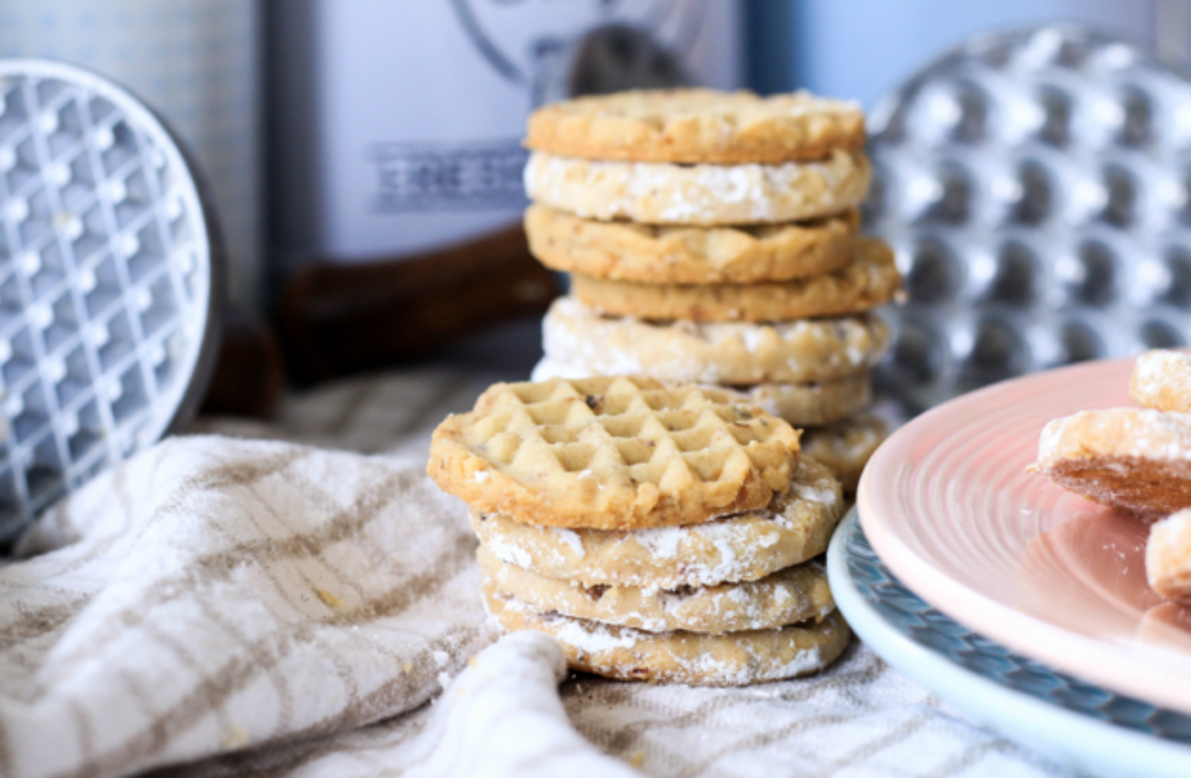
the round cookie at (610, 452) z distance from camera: 290 mm.
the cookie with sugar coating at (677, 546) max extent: 57 mm.
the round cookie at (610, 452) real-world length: 62 mm.
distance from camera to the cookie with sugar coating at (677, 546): 279 mm.
